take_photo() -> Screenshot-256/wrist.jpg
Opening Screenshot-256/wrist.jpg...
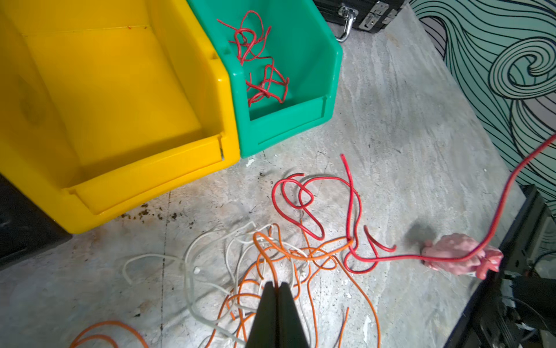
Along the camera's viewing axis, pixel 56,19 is 6.4 inches out.
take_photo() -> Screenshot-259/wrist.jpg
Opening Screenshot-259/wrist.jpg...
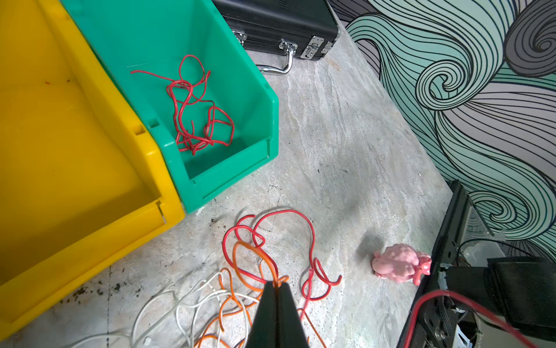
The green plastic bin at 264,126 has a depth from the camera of 8.5 inches.
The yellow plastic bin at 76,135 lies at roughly 6.9 inches from the camera.
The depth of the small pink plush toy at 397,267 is 9.5 inches.
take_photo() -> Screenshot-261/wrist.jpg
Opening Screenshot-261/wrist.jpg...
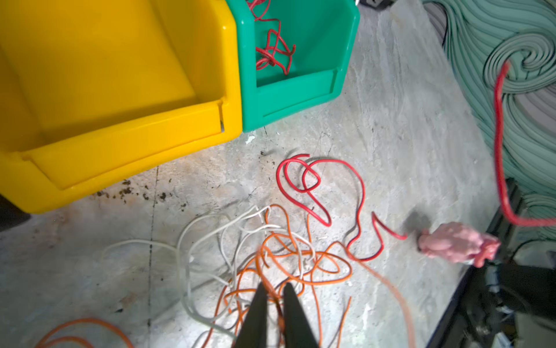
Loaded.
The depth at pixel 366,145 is 10.1 inches.
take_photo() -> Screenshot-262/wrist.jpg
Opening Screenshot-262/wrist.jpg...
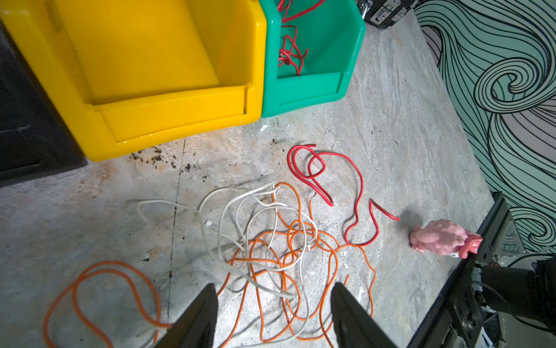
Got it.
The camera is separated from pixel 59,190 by 4.9 inches.
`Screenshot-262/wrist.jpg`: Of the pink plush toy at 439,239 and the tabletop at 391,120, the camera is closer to the pink plush toy.
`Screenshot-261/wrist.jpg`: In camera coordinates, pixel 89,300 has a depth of 4.6 inches.
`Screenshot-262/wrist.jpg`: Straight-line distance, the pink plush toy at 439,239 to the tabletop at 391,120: 7.2 inches.
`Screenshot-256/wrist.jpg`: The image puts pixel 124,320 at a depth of 5.5 inches.
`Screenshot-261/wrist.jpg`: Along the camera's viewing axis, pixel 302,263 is 7.1 inches out.
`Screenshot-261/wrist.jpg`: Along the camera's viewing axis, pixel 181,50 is 6.0 inches out.
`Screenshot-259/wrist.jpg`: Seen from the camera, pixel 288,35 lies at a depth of 12.0 inches.
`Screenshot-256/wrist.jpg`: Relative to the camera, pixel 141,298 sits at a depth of 5.8 inches.
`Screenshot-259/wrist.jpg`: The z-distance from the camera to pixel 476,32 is 16.1 inches.
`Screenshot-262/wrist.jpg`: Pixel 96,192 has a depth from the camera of 5.2 inches.
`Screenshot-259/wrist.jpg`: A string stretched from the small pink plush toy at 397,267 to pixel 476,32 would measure 19.7 inches.
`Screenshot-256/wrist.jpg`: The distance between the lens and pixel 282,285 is 3.5 inches.
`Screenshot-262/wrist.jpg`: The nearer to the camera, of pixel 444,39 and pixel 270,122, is pixel 270,122.
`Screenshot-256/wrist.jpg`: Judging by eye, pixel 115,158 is 6.3 inches from the camera.
